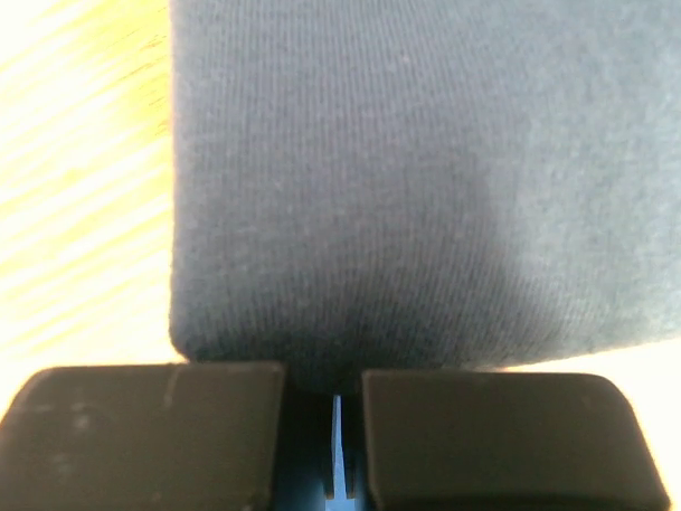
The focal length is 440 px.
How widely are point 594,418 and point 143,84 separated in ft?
0.529

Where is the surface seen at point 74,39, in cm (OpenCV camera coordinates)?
(-8.9, -7.2, 14.5)

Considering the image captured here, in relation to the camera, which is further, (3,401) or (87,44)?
(3,401)

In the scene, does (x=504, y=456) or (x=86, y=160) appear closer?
(x=504, y=456)

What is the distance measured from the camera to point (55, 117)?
152 mm

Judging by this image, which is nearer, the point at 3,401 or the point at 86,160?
the point at 86,160

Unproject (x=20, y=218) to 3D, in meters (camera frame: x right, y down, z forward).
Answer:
(-0.119, -0.014, 0.163)

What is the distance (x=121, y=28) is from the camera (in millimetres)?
144

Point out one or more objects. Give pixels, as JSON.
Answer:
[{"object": "folded grey t-shirt", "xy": [380, 172]}]

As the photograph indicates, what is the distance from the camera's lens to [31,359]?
179 mm

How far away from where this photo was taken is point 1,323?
17.5cm

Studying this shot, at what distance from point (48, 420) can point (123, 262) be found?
0.148 m

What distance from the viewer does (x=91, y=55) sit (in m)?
0.146

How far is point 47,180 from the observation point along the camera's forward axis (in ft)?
0.521

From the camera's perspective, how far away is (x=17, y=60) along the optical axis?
14.7 centimetres

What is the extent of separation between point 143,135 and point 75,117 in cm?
2.4

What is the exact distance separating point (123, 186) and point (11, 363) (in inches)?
3.60

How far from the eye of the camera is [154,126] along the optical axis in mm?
153
